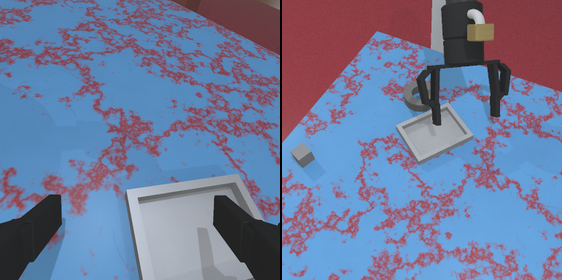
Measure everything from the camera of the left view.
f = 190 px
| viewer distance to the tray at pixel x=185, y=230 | 15.4 cm. |
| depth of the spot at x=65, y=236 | 14.0 cm. |
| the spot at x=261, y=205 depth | 18.2 cm. |
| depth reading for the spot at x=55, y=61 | 25.9 cm. |
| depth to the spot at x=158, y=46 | 33.1 cm. |
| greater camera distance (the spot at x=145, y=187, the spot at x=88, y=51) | The spot at x=88, y=51. |
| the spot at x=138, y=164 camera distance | 18.5 cm. |
